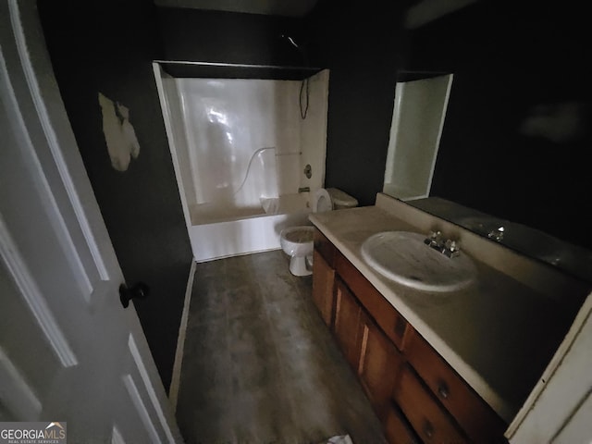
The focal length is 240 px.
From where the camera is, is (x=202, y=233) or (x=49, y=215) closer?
(x=49, y=215)

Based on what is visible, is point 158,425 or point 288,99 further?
point 288,99

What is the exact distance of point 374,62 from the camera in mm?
1581

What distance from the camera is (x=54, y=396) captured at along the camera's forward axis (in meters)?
0.37

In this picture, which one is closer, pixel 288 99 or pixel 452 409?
pixel 452 409

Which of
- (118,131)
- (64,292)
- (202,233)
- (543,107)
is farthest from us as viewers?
(202,233)

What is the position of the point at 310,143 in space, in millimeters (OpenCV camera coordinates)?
(172, -938, 2842)

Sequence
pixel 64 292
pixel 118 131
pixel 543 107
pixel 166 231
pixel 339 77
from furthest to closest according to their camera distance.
pixel 339 77 > pixel 166 231 > pixel 118 131 > pixel 543 107 > pixel 64 292

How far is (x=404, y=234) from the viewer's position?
122 centimetres

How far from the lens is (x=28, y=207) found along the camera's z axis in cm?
39

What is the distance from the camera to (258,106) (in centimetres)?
295

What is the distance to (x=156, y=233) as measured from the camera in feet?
4.51

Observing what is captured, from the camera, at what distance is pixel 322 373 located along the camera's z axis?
1431mm

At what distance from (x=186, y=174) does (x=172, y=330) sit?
1810 mm

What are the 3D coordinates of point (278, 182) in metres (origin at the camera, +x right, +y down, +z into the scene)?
(-0.24, -0.56, 3.37)

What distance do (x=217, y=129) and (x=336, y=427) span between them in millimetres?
3040

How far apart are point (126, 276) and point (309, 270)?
5.24 feet

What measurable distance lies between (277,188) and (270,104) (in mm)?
1087

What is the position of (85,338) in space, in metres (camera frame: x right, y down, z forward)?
(-0.43, 0.23, 0.48)

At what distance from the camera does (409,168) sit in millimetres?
1438

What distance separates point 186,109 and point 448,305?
10.2ft

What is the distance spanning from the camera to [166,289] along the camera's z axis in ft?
4.76

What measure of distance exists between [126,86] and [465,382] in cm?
180
